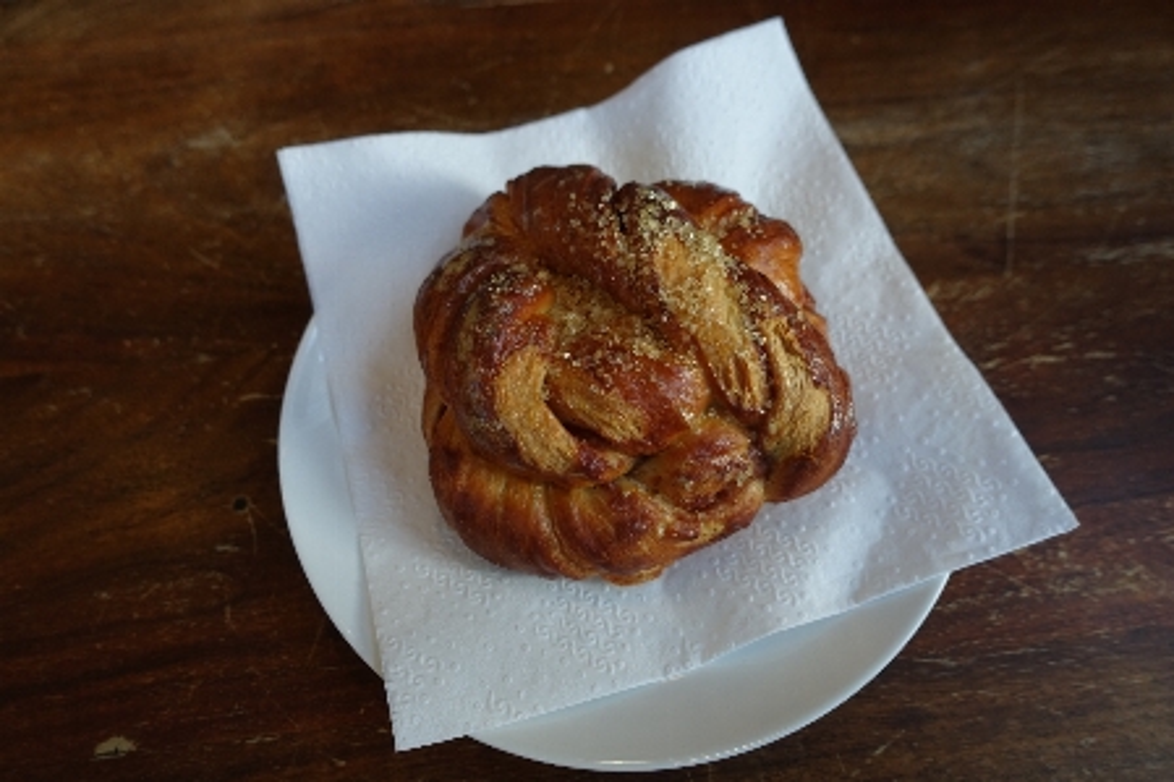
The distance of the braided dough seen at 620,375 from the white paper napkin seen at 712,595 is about 0.069 m.
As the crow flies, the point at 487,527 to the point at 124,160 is 0.210 m.
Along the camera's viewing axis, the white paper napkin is 0.394 m out.
